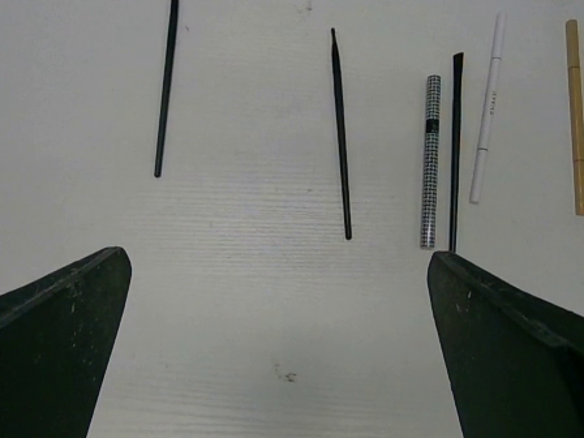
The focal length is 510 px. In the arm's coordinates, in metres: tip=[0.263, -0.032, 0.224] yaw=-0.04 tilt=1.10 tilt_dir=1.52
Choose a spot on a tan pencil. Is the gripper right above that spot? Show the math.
Tan pencil: pixel (572, 46)
Where the gripper would land: (282, 289)
Offset right in the image ≈ 0.220 m
Offset up in the image ≈ 0.184 m
Image right, in the arm's axes = (cos(yaw), sin(yaw)) = (cos(-0.04), sin(-0.04)) = (0.999, -0.040)
Image up, in the arm's axes = (-sin(yaw), cos(yaw)) = (0.040, 0.999)
Move = offset right × image right + offset up × image up = 0.220 × (0.999, -0.040) + 0.184 × (0.040, 0.999) = (0.227, 0.175) m
Goal = tip + move = (0.263, -0.032) + (0.227, 0.175) = (0.490, 0.143) m
Length of the move = √(0.227² + 0.175²) = 0.287 m
Lined up (within 0.02 m)? 0.287 ≥ 0.02, so no
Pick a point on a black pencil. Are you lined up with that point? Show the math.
Black pencil: pixel (174, 4)
Where the gripper would land: (282, 289)
Offset right in the image ≈ -0.087 m
Offset up in the image ≈ 0.217 m
Image right, in the arm's axes = (cos(yaw), sin(yaw)) = (cos(-0.04), sin(-0.04)) = (0.999, -0.040)
Image up, in the arm's axes = (-sin(yaw), cos(yaw)) = (0.040, 0.999)
Move = offset right × image right + offset up × image up = -0.087 × (0.999, -0.040) + 0.217 × (0.040, 0.999) = (-0.078, 0.220) m
Goal = tip + move = (0.263, -0.032) + (-0.078, 0.220) = (0.185, 0.188) m
Length of the move = √((-0.078)² + 0.220²) = 0.233 m
Lined up (within 0.02 m)? 0.233 ≥ 0.02, so no
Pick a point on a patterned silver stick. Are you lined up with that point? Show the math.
Patterned silver stick: pixel (434, 82)
Where the gripper would land: (282, 289)
Offset right in the image ≈ 0.110 m
Offset up in the image ≈ 0.151 m
Image right, in the arm's axes = (cos(yaw), sin(yaw)) = (cos(-0.04), sin(-0.04)) = (0.999, -0.040)
Image up, in the arm's axes = (-sin(yaw), cos(yaw)) = (0.040, 0.999)
Move = offset right × image right + offset up × image up = 0.110 × (0.999, -0.040) + 0.151 × (0.040, 0.999) = (0.116, 0.146) m
Goal = tip + move = (0.263, -0.032) + (0.116, 0.146) = (0.379, 0.114) m
Length of the move = √(0.116² + 0.146²) = 0.186 m
Lined up (within 0.02 m)? 0.186 ≥ 0.02, so no
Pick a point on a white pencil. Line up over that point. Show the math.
White pencil: pixel (489, 104)
Where the gripper would land: (282, 289)
Offset right in the image ≈ 0.152 m
Offset up in the image ≈ 0.136 m
Image right, in the arm's axes = (cos(yaw), sin(yaw)) = (cos(-0.04), sin(-0.04)) = (0.999, -0.040)
Image up, in the arm's axes = (-sin(yaw), cos(yaw)) = (0.040, 0.999)
Move = offset right × image right + offset up × image up = 0.152 × (0.999, -0.040) + 0.136 × (0.040, 0.999) = (0.157, 0.130) m
Goal = tip + move = (0.263, -0.032) + (0.157, 0.130) = (0.420, 0.098) m
Length of the move = √(0.157² + 0.130²) = 0.204 m
Lined up before moving (within 0.02 m)? 0.204 ≥ 0.02, so no
